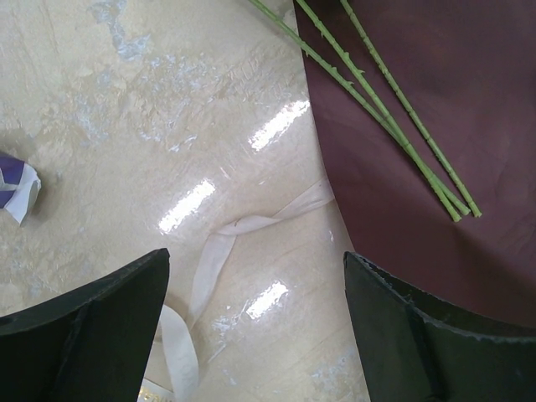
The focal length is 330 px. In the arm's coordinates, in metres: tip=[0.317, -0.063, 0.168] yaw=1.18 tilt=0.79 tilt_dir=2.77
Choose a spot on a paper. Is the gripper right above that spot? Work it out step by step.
Paper: pixel (19, 180)
Going straight down, the gripper lands at: (265, 222)
Offset right in the image ~ -0.215 m
Offset up in the image ~ 0.037 m
Image right, in the arm's axes = (cos(yaw), sin(yaw)) = (cos(1.18), sin(1.18)) = (0.381, 0.925)
Image up, in the arm's axes = (-sin(yaw), cos(yaw)) = (-0.925, 0.381)
Move = offset right * image right + offset up * image up = -0.215 * (0.381, 0.925) + 0.037 * (-0.925, 0.381) = (-0.116, -0.185) m
Goal = tip + move = (0.317, -0.063) + (-0.116, -0.185) = (0.201, -0.248) m
Distance to move = sqrt((-0.116)**2 + (-0.185)**2) = 0.218 m
Lined up (within 0.02 m)? 0.218 >= 0.02, so no
